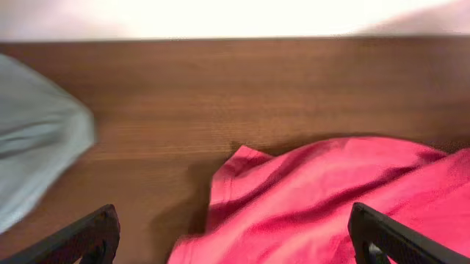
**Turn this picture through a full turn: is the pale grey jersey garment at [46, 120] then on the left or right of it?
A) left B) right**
A

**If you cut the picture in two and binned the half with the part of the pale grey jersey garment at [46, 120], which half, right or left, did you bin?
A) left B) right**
A

